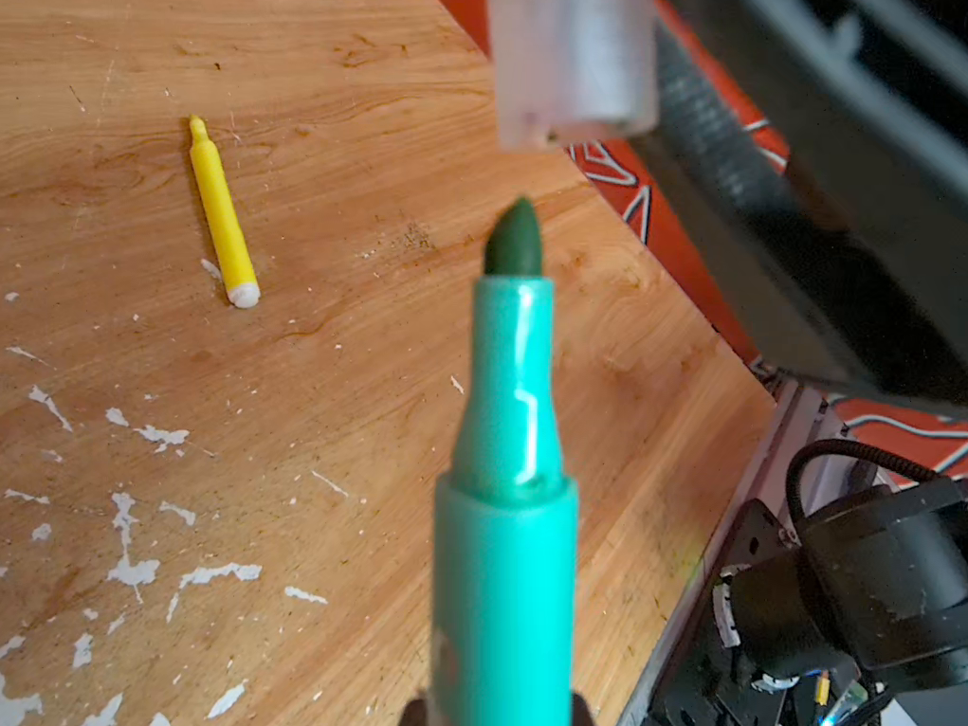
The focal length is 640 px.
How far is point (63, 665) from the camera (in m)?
0.221
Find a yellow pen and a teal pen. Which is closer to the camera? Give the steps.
Yellow pen: pixel (209, 170), depth ≈ 34.8 cm
Teal pen: pixel (505, 498), depth ≈ 6.1 cm
Comparison: 6.1 < 34.8
Answer: teal pen
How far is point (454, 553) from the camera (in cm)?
6.2
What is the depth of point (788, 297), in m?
0.079
